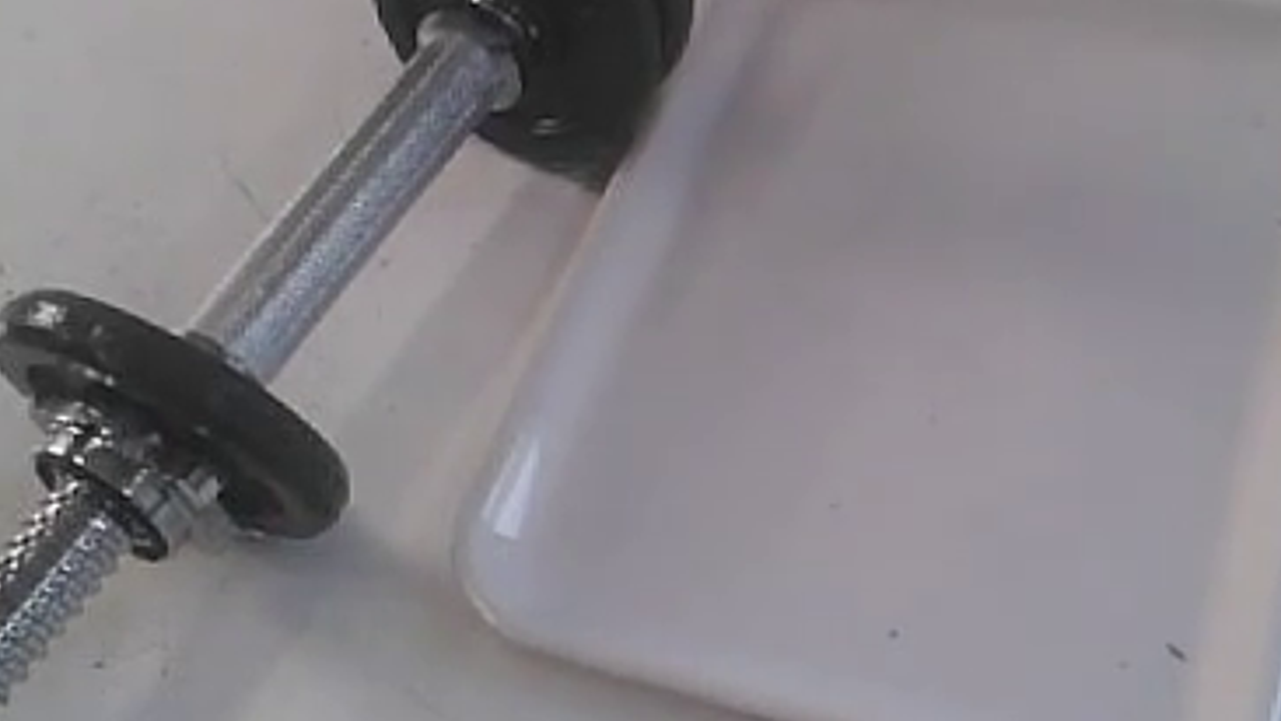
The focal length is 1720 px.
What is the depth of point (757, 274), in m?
0.505
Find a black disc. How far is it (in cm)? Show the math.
Location: (68, 344)
Edges: (10, 305), (341, 508)
Span in pixels = sqrt((341 - 10)**2 + (508 - 305)**2) = 388 px
Physical span ~ 9.2 cm
Distance from the camera = focal length * physical span / span in pixels = 1720 * 9.2 / 388 = 40.8 cm
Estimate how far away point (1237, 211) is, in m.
0.503
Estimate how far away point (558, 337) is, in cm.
49.0
